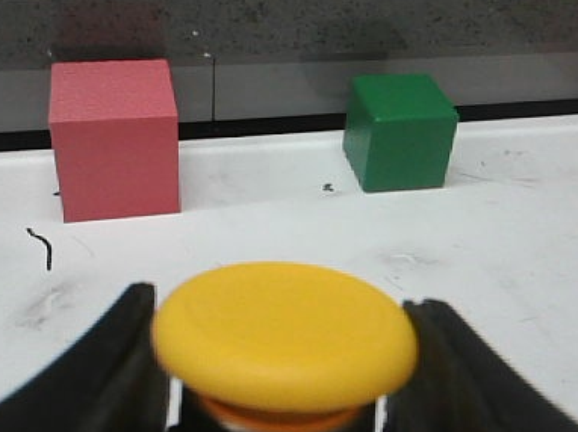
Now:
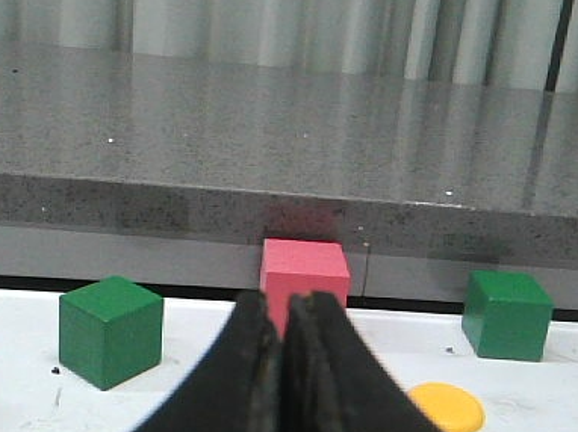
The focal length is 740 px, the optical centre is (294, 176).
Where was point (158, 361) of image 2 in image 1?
out of view
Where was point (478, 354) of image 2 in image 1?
[364, 188]
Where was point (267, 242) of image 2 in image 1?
[55, 69]
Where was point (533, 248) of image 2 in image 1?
[432, 35]
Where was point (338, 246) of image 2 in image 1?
[163, 65]
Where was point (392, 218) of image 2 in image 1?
[238, 14]
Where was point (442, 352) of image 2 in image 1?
[319, 192]
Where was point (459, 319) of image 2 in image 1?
[340, 137]
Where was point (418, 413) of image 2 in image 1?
on the gripper
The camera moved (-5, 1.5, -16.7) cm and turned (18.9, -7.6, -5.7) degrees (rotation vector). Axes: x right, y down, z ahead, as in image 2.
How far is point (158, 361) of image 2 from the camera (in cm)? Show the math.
Match in image 1: out of view, so can't triangulate
Estimated depth ~ 49.5 cm
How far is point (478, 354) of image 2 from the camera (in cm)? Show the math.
Match in image 1: (364, 188)
Lens distortion: small
Corrected for the turn = (364, 188) rotated by (-18.9, 7.6, 5.7) degrees = (459, 459)
Disparity in y = 459 - 354 = 105 px
Pixels from centre = 459 - 176 = 283 px
Depth = (focal length * move down - pixels from centre * move ahead) / disparity = (740 * 1.5 - 283 * (-16.7)) / 105 = (1110 - (-4726.1)) / 105 = 5836.1 / 105 = 55.6 cm
